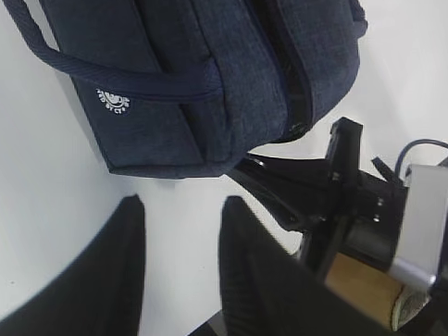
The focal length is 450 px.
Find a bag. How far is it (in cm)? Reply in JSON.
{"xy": [206, 19], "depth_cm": 23.0}
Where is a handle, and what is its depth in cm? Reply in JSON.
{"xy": [196, 84], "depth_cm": 23.3}
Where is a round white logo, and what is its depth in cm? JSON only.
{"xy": [118, 105], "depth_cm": 31.0}
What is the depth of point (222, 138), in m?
0.247
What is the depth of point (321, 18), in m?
0.284
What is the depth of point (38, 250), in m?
0.358
